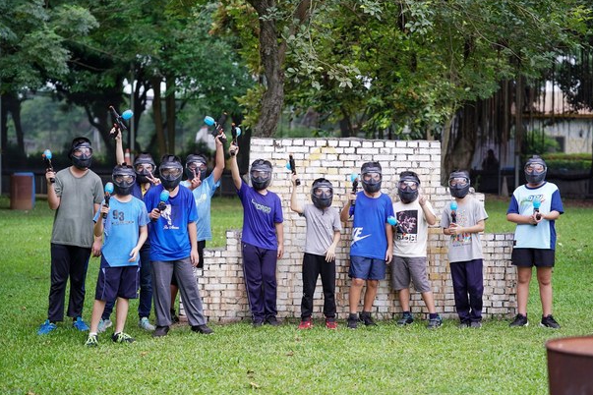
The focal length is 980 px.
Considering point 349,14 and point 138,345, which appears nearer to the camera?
point 138,345

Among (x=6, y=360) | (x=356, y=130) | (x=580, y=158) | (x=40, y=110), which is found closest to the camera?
(x=6, y=360)

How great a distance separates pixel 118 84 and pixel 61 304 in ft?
79.2

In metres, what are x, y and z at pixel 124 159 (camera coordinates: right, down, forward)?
(-1.87, -0.41, 10.69)

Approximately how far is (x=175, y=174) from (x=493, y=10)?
589cm

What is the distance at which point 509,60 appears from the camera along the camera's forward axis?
16829 mm

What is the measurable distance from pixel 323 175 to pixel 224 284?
5.42ft

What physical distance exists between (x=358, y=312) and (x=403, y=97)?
669 centimetres

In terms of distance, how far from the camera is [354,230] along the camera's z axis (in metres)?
10.7

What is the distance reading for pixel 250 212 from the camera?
10.6 m

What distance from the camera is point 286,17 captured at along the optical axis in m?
14.2

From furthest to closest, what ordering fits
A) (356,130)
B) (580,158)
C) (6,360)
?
(580,158) > (356,130) > (6,360)

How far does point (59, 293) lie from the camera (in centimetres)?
1015

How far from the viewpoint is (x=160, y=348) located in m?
9.24

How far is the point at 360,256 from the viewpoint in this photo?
10666 mm

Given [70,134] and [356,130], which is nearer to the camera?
[356,130]

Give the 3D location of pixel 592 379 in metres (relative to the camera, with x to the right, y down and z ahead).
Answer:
(1.36, 0.84, 4.52)

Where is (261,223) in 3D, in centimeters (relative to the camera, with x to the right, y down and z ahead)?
(-38, 28, 1060)

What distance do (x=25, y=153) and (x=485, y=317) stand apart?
25.8 meters

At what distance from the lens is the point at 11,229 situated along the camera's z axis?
21.5 metres

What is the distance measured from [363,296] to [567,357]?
6.57 meters

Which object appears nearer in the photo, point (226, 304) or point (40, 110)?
point (226, 304)

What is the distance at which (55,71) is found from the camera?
956 inches
